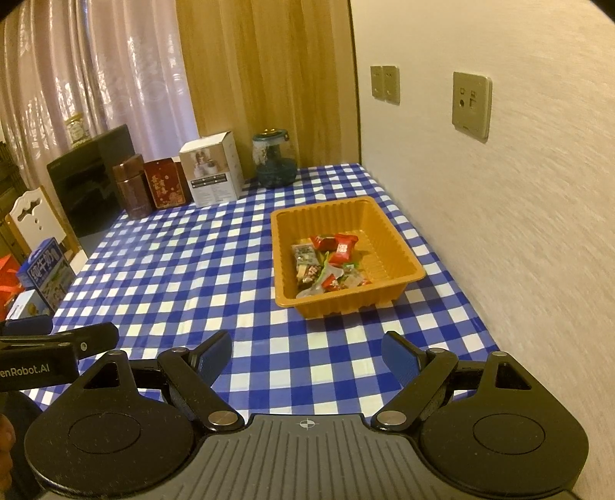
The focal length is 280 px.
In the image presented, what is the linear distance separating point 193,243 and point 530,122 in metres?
0.690

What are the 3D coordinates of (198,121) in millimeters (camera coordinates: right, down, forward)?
(-329, -447, 776)

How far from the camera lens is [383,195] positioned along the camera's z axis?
2.368ft

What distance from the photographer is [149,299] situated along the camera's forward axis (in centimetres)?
51.7

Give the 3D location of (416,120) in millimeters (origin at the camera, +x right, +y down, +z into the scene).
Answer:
(221, -284, 486)

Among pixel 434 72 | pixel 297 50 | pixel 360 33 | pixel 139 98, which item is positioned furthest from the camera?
pixel 139 98

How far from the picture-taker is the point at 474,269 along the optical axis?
0.398m

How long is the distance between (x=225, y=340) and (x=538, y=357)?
358mm

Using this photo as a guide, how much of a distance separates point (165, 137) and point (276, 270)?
1.614 metres

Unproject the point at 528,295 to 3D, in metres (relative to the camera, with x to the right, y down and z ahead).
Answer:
(0.275, 0.038, 0.273)

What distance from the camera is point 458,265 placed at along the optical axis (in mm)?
445

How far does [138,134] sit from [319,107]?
135.7 cm

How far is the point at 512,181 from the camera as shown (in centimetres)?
27.3

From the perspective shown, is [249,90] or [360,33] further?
[249,90]

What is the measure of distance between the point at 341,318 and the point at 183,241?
0.457 meters

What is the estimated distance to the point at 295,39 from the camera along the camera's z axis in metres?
0.658

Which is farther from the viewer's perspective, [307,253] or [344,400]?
[307,253]

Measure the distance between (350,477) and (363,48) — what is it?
886 millimetres

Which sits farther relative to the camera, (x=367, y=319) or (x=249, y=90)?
(x=249, y=90)

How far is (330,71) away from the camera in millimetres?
734

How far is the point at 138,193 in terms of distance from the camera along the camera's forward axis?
777mm

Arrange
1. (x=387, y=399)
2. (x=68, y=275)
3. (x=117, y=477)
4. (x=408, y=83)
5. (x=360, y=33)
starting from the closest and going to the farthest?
(x=117, y=477), (x=387, y=399), (x=408, y=83), (x=360, y=33), (x=68, y=275)

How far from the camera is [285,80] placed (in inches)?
29.11
